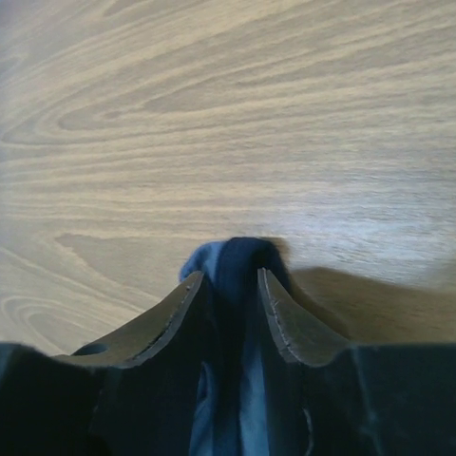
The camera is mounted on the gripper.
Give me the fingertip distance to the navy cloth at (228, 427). Approx. 7.1 centimeters
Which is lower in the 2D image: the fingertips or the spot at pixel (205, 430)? The spot at pixel (205, 430)
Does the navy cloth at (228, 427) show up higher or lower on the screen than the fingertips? Lower
